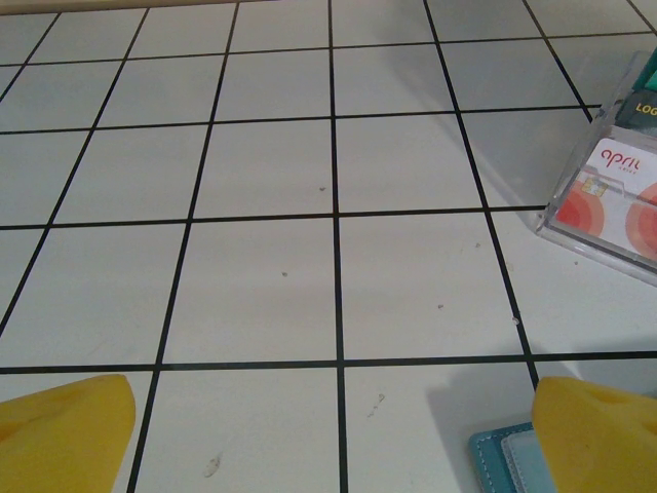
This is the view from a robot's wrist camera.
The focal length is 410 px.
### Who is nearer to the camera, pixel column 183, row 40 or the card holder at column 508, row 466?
The card holder at column 508, row 466.

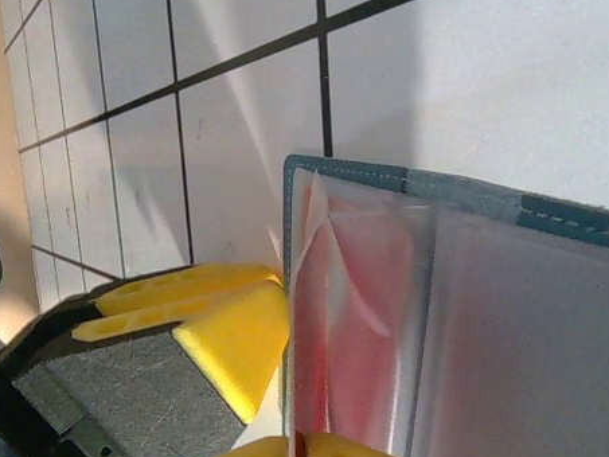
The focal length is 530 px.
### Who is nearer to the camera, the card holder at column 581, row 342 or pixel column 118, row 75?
The card holder at column 581, row 342.

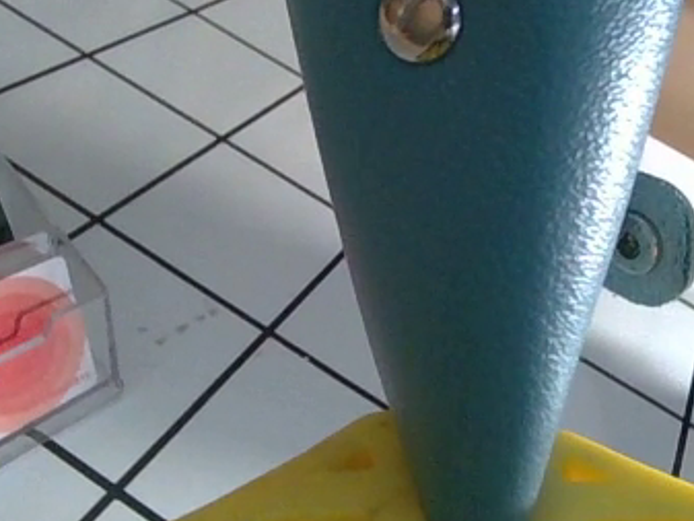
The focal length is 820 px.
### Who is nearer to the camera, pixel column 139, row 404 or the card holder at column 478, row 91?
The card holder at column 478, row 91.

